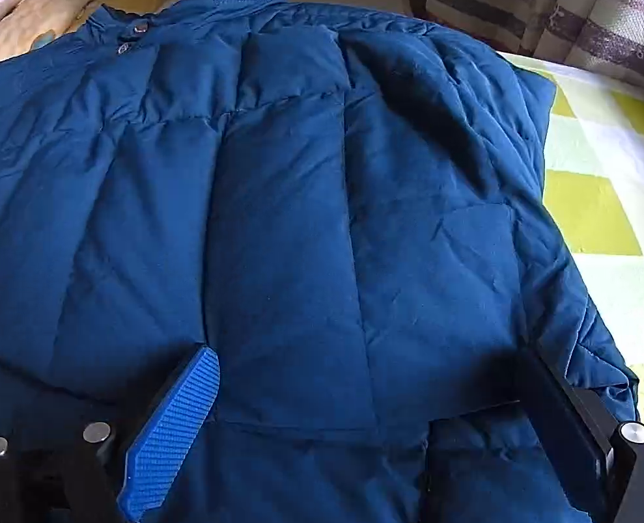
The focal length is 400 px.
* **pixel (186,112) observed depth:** 6 inches
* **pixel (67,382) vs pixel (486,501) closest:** pixel (486,501)
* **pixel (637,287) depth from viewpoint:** 6 inches
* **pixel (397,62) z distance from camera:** 6 inches
